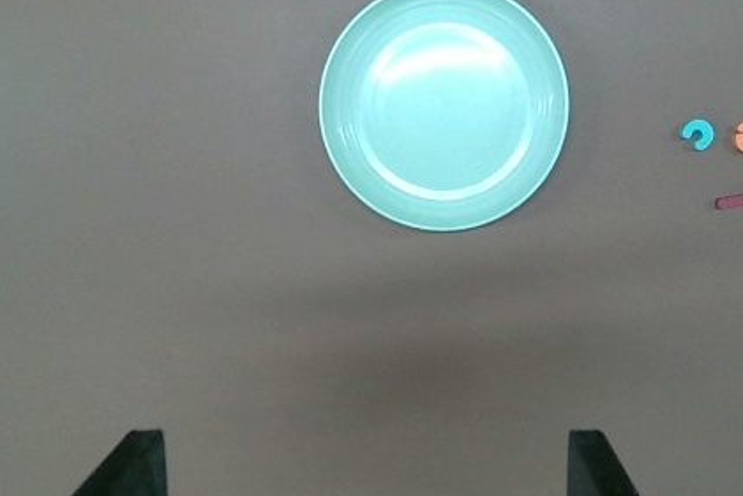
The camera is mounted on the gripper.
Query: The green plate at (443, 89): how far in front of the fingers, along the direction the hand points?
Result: 40.3 centimetres
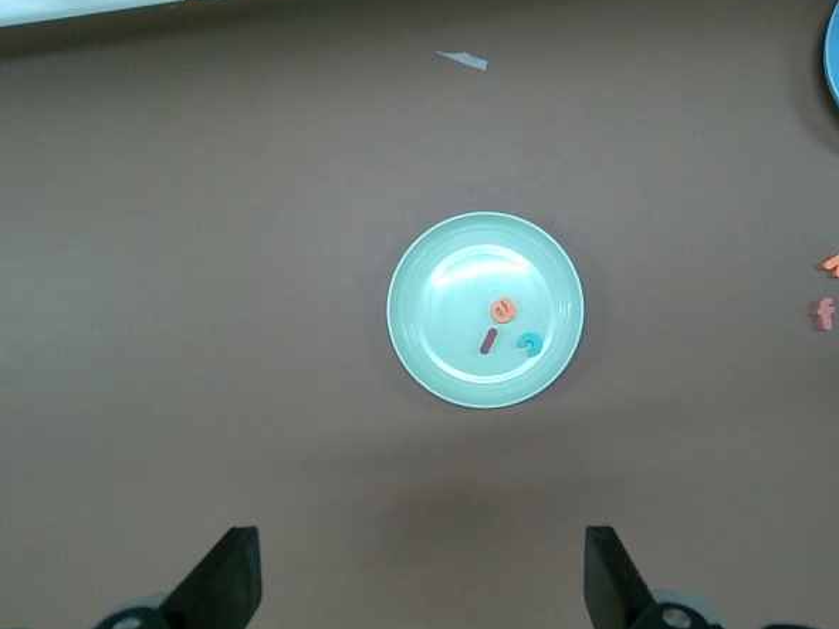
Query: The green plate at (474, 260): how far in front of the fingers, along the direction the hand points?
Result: 41.5 centimetres
